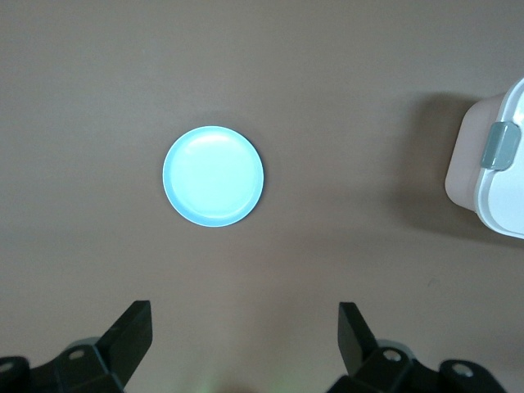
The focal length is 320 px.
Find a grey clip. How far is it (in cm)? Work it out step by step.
Location: (500, 146)
Edges: (494, 169), (509, 121)
Size in pixels = sqrt((509 - 494)**2 + (169 - 121)**2) = 50 px
Actual size ~ 6.7 cm
Distance = focal length * actual size / size in pixels = 320 * 6.7 / 50 = 42.9 cm
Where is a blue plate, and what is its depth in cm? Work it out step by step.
Location: (214, 177)
Edges: (162, 176), (264, 176)
Size in pixels = 264 - 162 = 102 px
Actual size ~ 18.8 cm
Distance = focal length * actual size / size in pixels = 320 * 18.8 / 102 = 59.0 cm
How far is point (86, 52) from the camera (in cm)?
56.5
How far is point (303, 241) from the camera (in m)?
0.616
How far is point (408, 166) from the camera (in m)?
0.590
